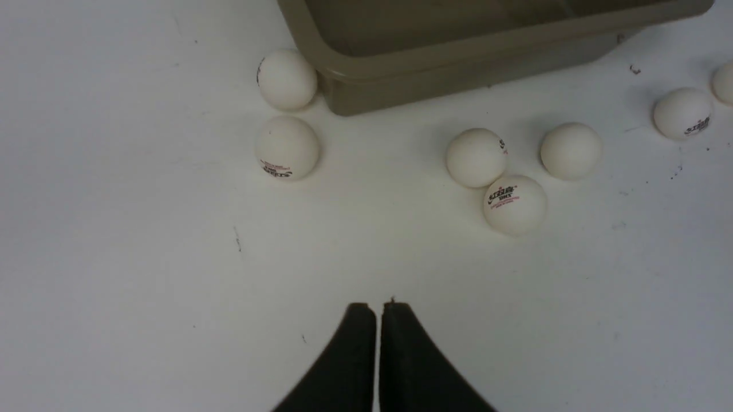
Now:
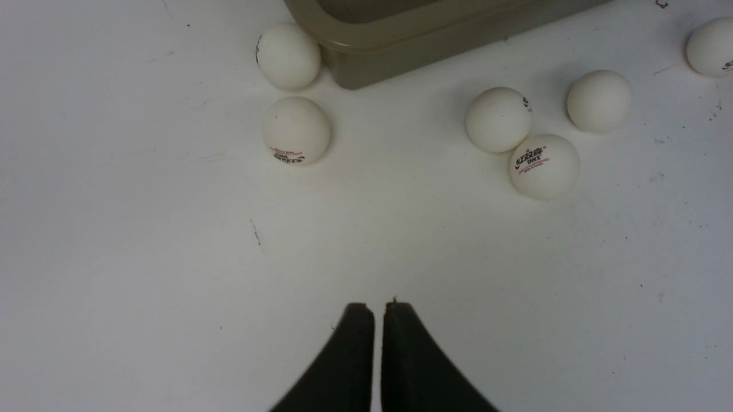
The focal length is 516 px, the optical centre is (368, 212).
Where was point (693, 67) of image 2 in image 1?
[659, 129]
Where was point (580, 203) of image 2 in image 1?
[546, 242]
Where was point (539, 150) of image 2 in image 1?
[511, 188]
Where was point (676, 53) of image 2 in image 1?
[644, 115]
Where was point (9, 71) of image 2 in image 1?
[19, 65]
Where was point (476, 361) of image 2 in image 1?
hidden
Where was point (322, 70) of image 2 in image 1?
[317, 95]
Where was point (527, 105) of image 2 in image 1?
[503, 147]
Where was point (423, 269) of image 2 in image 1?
[394, 290]
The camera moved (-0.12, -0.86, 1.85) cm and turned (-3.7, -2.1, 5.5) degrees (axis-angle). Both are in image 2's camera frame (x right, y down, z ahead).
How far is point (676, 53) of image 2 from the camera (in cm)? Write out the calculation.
Match in image 1: (644, 115)
Lens distortion: small
With the camera's turn undone = (644, 115) rotated by (3.7, 2.1, -5.5) degrees = (661, 50)
Shift in x = 661 − 676 = -15 px
Pixels from centre = 661 − 368 = 293 px
Depth = (focal length × move right − pixels from centre × move ahead) ÷ shift = (516 × (-0.12) − 293 × 1.85) ÷ (-15) = (-61.92 − 542.05) ÷ (-15) = -603.97 ÷ (-15) = 40.3 cm
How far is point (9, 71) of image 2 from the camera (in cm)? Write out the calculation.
Match in image 1: (19, 65)
Lens distortion: small
With the camera's turn undone = (19, 65) rotated by (3.7, 2.1, -5.5) degrees = (26, 66)
Shift in x = 26 − 9 = 17 px
Pixels from centre = 26 − 368 = -342 px
Depth = (focal length × move right − pixels from centre × move ahead) ÷ shift = (516 × (-0.12) − (-342) × 1.85) ÷ 17 = (-61.92 − (-632.7)) ÷ 17 = 570.78 ÷ 17 = 33.6 cm
